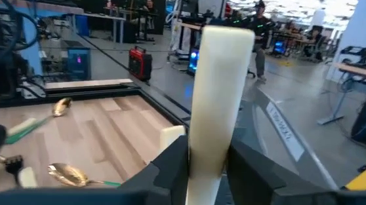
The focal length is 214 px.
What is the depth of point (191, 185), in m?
0.10
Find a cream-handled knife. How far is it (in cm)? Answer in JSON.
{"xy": [214, 103], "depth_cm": 8.1}
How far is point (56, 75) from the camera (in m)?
2.80
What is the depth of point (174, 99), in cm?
279.3
